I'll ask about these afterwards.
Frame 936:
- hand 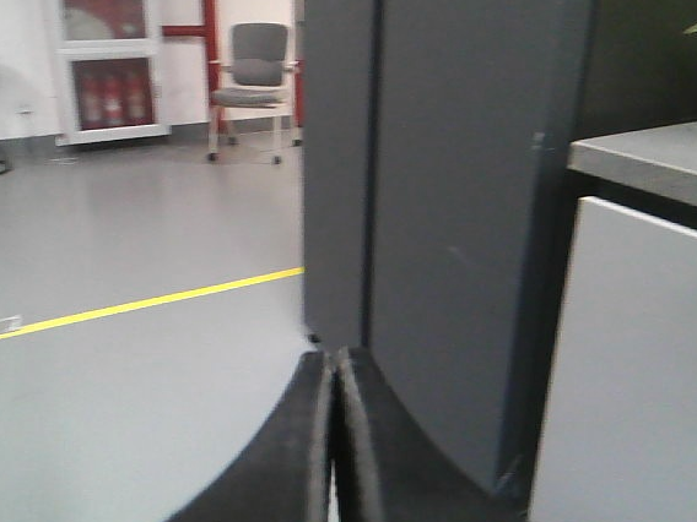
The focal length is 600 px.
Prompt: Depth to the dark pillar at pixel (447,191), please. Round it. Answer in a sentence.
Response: The dark pillar at pixel (447,191) has a depth from the camera of 1.2 meters.

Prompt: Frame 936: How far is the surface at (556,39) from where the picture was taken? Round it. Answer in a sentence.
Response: Looking through the camera, the surface at (556,39) is about 0.9 meters away.

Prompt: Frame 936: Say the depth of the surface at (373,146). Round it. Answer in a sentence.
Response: From the look of it, the surface at (373,146) is 1.4 meters from the camera.

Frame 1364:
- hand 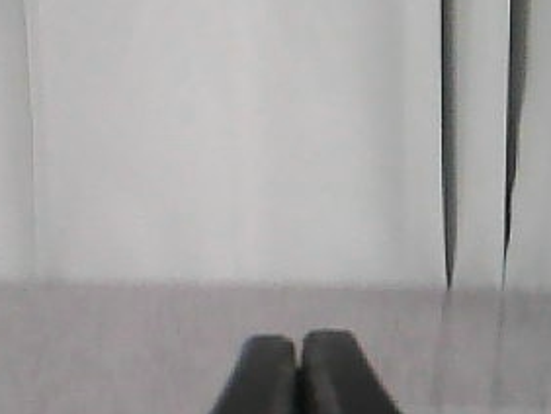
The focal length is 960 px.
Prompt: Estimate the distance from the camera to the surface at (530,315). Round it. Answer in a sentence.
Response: Seen from the camera, the surface at (530,315) lies at a depth of 0.6 meters.

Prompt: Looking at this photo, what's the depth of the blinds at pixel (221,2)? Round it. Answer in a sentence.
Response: The range from the camera to the blinds at pixel (221,2) is 0.6 meters.

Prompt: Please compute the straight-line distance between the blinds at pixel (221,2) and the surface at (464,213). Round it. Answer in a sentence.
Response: The actual distance between the blinds at pixel (221,2) and the surface at (464,213) is close to 0.2 meters.

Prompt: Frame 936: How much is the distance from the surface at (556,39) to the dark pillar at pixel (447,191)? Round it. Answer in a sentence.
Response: The distance separating the surface at (556,39) and the dark pillar at pixel (447,191) is roughly 0.4 meters.

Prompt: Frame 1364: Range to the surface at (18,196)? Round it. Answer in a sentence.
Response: From the look of it, the surface at (18,196) is 0.6 meters from the camera.

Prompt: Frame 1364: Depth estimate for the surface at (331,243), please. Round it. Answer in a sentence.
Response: The photo places the surface at (331,243) at a depth of 0.7 meters.

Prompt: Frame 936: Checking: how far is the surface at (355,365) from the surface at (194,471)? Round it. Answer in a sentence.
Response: The Euclidean distance from the surface at (355,365) to the surface at (194,471) measures 1.4 meters.

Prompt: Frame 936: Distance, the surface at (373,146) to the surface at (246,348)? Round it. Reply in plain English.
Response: Straight-line distance, the surface at (373,146) to the surface at (246,348): 0.9 meters.

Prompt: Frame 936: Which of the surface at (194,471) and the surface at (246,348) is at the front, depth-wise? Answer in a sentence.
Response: Between the surface at (246,348) and the surface at (194,471), the nearer to the camera turns out to be the surface at (194,471).

